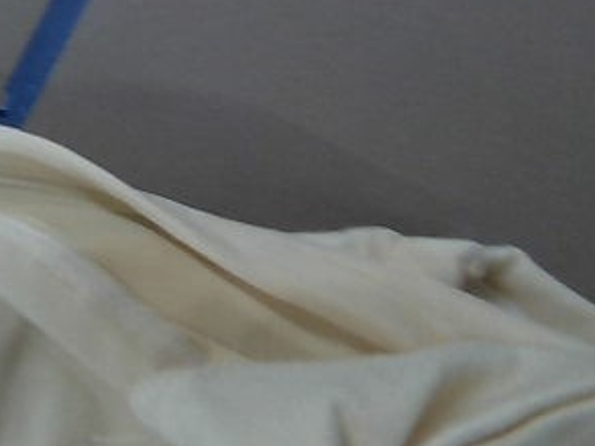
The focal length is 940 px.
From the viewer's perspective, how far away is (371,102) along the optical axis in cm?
22.3

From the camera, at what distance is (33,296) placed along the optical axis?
0.221 m

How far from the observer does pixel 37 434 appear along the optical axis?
0.226 metres

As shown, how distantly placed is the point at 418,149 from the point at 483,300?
0.037m

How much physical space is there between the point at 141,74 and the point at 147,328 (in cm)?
6.3

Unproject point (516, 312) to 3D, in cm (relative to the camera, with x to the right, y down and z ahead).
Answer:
(4.7, 1.9, 21.5)

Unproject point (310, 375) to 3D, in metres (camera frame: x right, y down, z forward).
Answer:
(0.002, 0.031, 0.197)

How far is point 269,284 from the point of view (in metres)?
0.216

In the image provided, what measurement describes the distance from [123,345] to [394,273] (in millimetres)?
64

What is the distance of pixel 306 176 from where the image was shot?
0.225m

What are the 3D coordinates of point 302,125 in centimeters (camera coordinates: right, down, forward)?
(0.1, -2.3, 22.4)

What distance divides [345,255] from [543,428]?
0.175 feet

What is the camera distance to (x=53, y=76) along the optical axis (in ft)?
0.768

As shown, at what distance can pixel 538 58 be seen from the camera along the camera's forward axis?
0.220m

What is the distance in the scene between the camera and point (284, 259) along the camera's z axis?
21.7 cm

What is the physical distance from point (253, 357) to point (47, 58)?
92mm

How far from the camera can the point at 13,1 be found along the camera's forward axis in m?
0.235

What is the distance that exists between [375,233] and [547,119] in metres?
0.046
